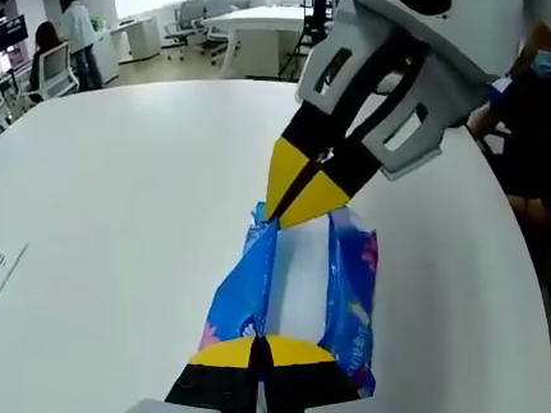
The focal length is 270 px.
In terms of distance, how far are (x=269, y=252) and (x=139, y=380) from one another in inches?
4.99

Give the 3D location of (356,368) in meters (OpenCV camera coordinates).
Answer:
(0.038, 0.073, 0.103)

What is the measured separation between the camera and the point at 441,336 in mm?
159

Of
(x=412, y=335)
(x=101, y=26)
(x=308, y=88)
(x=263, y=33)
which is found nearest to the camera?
(x=308, y=88)

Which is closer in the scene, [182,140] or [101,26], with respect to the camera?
[182,140]

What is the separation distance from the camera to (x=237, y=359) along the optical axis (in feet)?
0.27

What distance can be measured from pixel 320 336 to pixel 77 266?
0.22 metres

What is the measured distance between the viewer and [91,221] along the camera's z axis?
0.23 m

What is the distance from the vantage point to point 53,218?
0.24 meters

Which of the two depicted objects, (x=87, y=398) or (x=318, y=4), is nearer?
(x=87, y=398)

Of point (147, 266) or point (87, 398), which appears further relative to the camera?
point (147, 266)

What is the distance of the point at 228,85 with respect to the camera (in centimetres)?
47.7

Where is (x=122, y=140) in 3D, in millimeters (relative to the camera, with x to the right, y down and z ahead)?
(-226, -101, 346)

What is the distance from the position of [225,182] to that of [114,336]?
0.18 m

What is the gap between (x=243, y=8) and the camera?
3433mm

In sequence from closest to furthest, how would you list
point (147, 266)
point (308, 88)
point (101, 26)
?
1. point (308, 88)
2. point (147, 266)
3. point (101, 26)

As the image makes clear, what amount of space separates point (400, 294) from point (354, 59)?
0.17 meters

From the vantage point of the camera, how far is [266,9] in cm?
205.9

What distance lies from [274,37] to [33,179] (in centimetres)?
249.7

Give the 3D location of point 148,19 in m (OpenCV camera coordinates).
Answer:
(-1.965, -3.016, 3.201)

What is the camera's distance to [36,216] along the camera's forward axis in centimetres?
23.9

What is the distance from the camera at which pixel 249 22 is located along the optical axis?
1538mm

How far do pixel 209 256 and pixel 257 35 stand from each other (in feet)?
8.49
